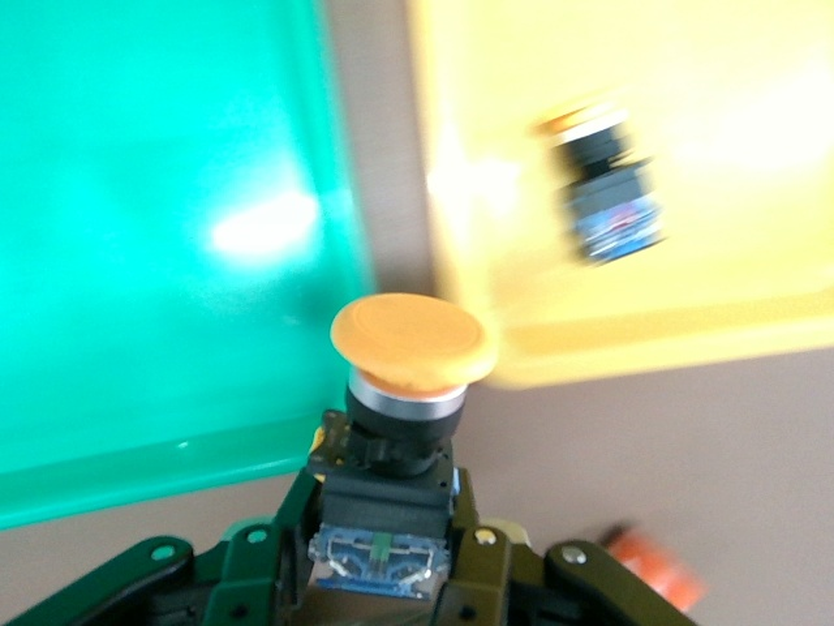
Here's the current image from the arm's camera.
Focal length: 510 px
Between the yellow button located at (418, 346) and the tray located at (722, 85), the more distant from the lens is the tray.
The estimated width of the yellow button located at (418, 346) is 42 mm.
